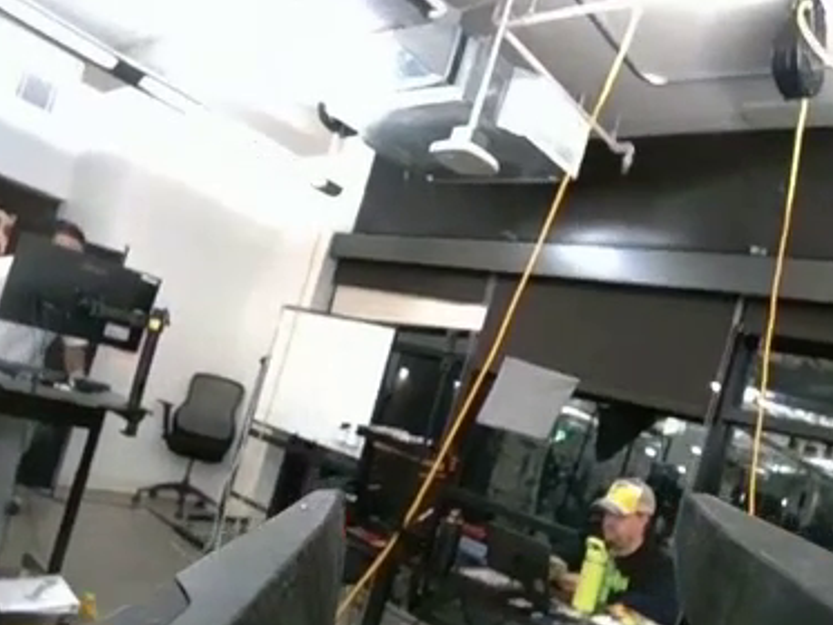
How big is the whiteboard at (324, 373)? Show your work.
True size ≈ 80.7 cm
Endpoints: (308, 437), (339, 318)
Apparent size = √((339 − 308)² + (437 − 318)²) = 123 px
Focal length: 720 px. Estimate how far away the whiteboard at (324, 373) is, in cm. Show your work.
Distance from the camera = focal length × true size ÷ apparent size = 720 × 80.7 ÷ 123 = 472.4 cm
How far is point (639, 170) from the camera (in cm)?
393.8
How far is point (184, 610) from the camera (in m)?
0.069
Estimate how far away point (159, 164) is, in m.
4.988
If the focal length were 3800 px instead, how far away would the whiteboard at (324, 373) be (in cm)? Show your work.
Distance from the camera = focal length × true size ÷ apparent size = 3800 × 80.7 ÷ 123 = 2493.2 cm
